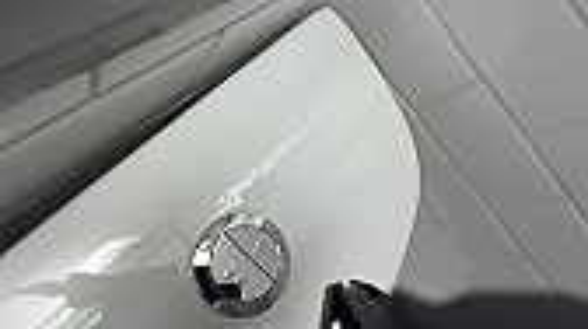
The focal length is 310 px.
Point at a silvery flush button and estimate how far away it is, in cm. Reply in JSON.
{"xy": [243, 257], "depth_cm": 17.9}
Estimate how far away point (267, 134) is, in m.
0.21
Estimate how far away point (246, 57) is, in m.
0.24
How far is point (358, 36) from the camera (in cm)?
33.1
